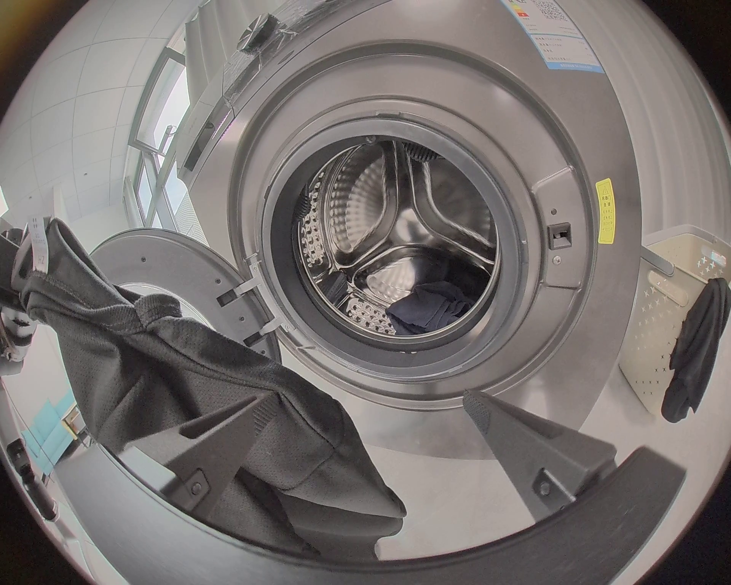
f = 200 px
camera-to-surface at [367, 348] distance (meters) = 0.322
line length the surface at [493, 131] to the surface at [286, 125] (meters) = 0.204
the surface at [532, 330] or the surface at [399, 132] farther away = surface at [532, 330]
farther from lens, the surface at [532, 269] or the surface at [286, 125] = surface at [286, 125]
the surface at [423, 271] depth (from camera) (meters) = 0.500
the surface at [493, 131] z distance from camera (meters) = 0.111
true distance the surface at [532, 330] to the surface at [399, 132] (meters) = 0.229
